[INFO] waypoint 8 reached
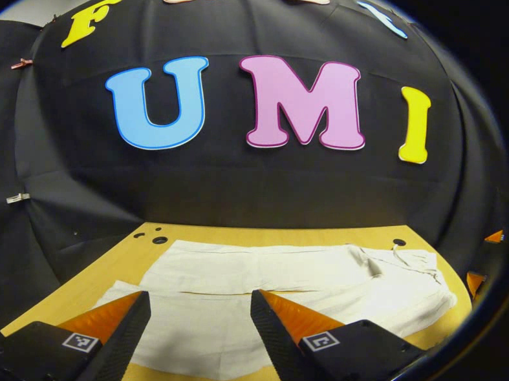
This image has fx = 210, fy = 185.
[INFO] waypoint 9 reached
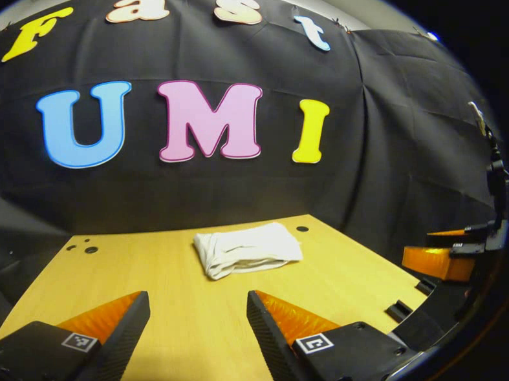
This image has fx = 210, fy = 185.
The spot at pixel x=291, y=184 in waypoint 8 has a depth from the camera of 61.3 cm.
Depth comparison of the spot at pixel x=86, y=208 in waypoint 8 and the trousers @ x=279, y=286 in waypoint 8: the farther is the spot at pixel x=86, y=208 in waypoint 8.
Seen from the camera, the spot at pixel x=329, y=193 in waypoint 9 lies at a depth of 96.1 cm.
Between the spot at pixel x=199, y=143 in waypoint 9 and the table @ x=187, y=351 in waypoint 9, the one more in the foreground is the table @ x=187, y=351 in waypoint 9.
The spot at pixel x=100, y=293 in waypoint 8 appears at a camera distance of 32.7 cm.
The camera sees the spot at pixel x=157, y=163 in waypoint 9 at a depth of 60.0 cm.
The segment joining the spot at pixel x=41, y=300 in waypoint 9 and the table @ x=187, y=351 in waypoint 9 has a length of 42.4 cm.
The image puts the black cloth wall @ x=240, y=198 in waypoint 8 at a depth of 63.8 cm.
